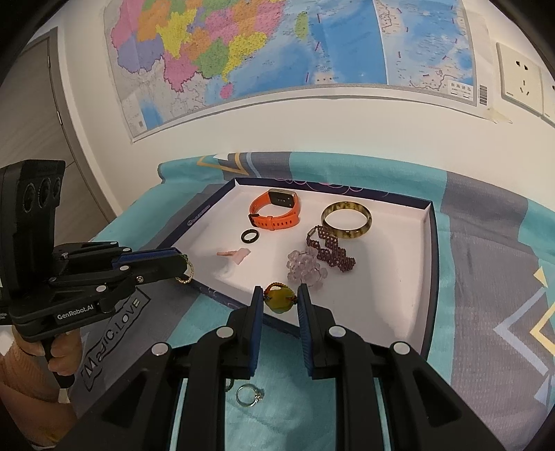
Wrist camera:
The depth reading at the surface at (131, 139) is 57.1 cm.
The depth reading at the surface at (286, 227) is 25.9 cm.
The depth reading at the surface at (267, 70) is 26.1 cm.
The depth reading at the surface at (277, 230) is 26.3 cm.
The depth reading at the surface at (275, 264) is 22.4 cm.
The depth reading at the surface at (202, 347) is 6.8 cm.
